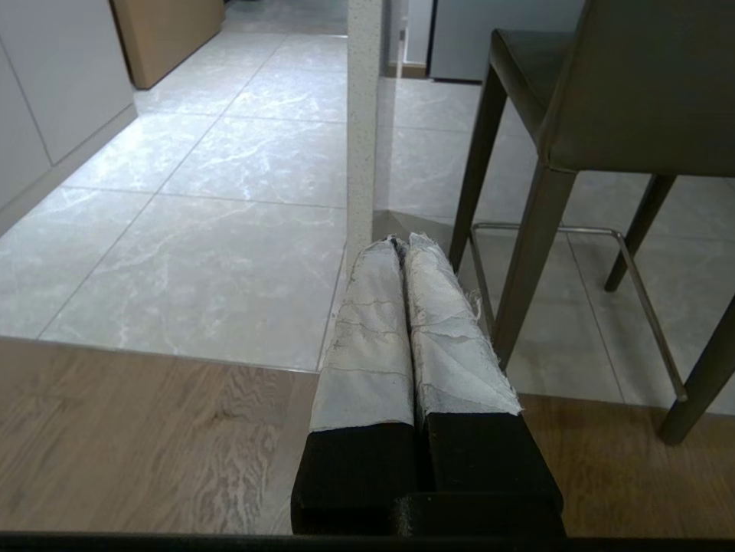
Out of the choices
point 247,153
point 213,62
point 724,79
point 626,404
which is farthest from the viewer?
point 213,62

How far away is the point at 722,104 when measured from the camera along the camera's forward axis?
0.506 metres

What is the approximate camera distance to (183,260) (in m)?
1.219

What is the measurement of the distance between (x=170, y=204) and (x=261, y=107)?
72.5 centimetres

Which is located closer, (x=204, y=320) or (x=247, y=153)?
(x=204, y=320)

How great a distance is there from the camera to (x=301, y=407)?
0.911m

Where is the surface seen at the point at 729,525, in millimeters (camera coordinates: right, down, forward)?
(566, 391, 785)

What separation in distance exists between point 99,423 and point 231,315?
13.05 inches

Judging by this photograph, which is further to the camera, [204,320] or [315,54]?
[315,54]

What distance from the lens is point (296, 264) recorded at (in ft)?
4.032

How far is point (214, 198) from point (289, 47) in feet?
4.847

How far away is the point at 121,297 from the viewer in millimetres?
1107

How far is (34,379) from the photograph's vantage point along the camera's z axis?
3.049 ft

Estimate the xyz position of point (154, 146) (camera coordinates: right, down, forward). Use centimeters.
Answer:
(-72.5, -43.8, 167.4)

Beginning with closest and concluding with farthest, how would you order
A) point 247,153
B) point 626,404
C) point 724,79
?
1. point 724,79
2. point 626,404
3. point 247,153

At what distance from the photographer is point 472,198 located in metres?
1.038

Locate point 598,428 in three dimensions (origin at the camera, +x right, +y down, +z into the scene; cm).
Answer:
(41.7, 27.7, 90.8)

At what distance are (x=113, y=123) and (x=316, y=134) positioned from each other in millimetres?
702

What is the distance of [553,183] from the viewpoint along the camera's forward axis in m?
0.584

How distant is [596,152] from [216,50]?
94.92 inches

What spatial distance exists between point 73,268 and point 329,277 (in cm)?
62.0

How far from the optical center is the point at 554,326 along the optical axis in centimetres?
109.9

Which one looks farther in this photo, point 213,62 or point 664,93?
point 213,62
